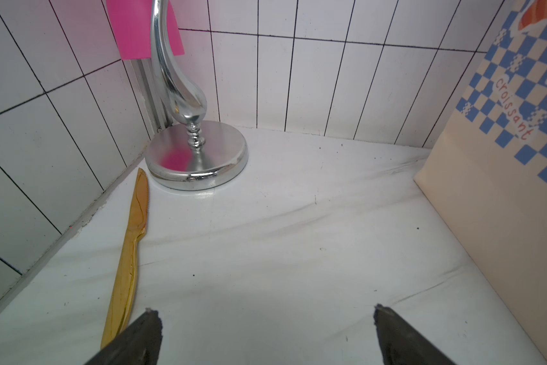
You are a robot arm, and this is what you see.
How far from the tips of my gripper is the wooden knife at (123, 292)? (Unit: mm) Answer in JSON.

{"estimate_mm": 147}

